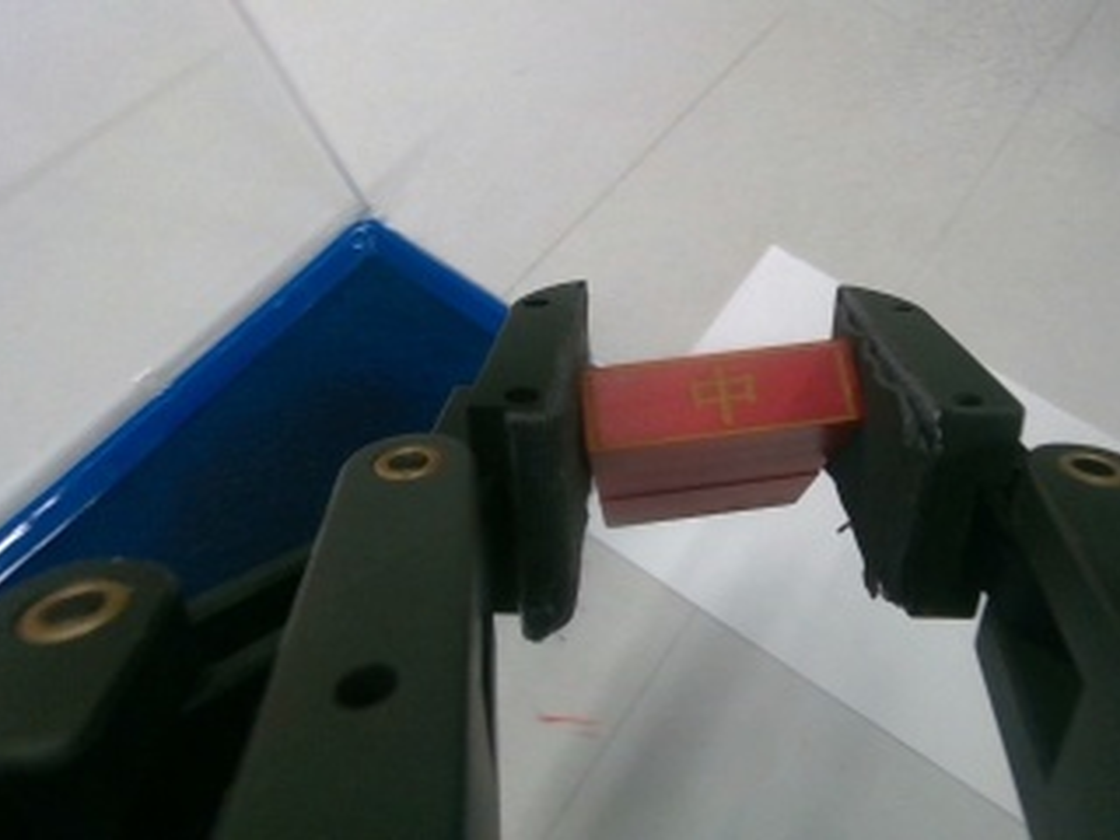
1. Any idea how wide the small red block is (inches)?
1.4 inches
